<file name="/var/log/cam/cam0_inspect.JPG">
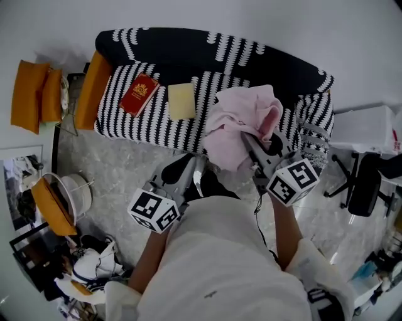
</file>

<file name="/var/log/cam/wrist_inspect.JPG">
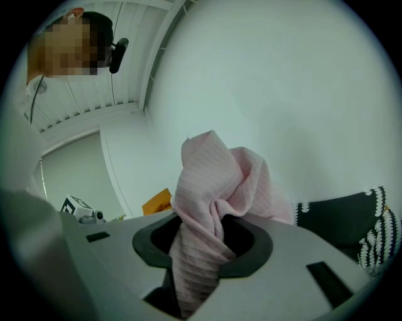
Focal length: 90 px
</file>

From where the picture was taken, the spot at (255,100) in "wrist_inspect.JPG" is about 45.8 centimeters away.
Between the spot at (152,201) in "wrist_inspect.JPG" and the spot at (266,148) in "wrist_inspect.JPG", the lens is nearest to the spot at (266,148) in "wrist_inspect.JPG".
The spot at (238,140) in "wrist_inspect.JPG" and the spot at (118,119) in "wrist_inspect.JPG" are 215.7 centimeters apart.
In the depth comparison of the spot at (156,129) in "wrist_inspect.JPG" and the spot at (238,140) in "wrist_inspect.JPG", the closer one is the spot at (238,140) in "wrist_inspect.JPG".
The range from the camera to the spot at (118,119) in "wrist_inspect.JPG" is 142.0 centimeters.
